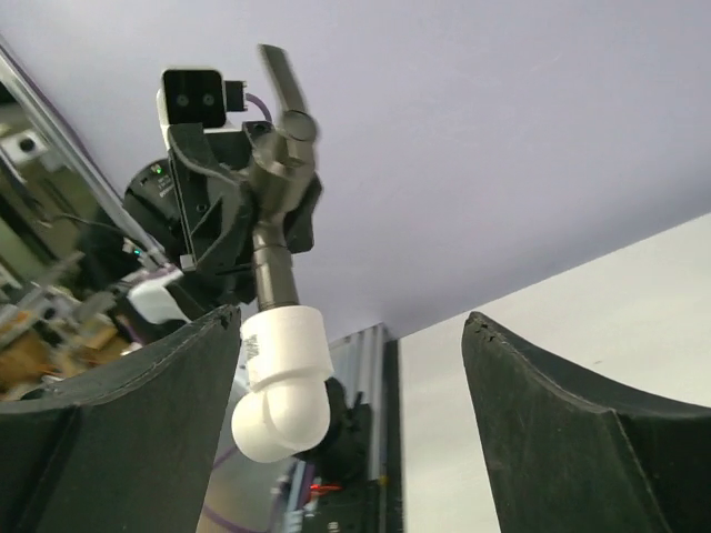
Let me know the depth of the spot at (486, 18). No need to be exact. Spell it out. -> Five hundred ninety-six millimetres
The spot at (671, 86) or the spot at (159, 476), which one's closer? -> The spot at (159, 476)
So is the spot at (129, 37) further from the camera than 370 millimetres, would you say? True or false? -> True
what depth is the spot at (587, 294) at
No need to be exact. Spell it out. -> Six hundred fifteen millimetres
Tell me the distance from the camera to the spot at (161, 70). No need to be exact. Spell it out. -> Six hundred fifty-eight millimetres
